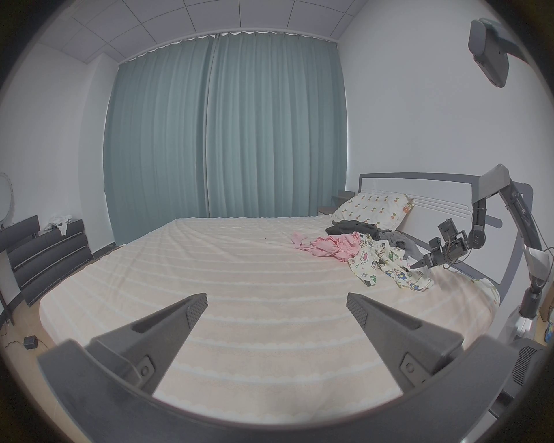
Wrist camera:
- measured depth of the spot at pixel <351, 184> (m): 1.68
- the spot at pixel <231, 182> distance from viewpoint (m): 1.59
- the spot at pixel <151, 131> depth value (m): 1.30
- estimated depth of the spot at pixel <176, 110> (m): 1.28
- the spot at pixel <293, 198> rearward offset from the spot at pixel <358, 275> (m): 1.23
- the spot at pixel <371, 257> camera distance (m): 0.56
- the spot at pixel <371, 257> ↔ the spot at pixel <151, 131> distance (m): 2.39
